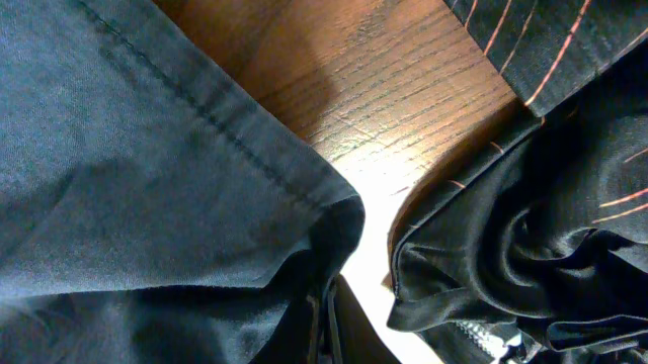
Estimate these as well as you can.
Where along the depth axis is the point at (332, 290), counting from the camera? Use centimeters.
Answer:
I'd say 8.1 cm.
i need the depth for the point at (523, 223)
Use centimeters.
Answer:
11.6 cm, roughly.
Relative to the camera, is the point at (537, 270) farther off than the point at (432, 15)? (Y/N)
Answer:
Y
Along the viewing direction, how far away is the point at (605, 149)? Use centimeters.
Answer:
Roughly 8.6 cm.
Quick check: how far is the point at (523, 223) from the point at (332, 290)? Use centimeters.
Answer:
About 7.9 cm, straight-line.
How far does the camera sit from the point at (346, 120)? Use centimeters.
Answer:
It's roughly 10.5 cm from the lens.
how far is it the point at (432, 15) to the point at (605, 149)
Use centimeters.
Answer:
approx 5.8 cm
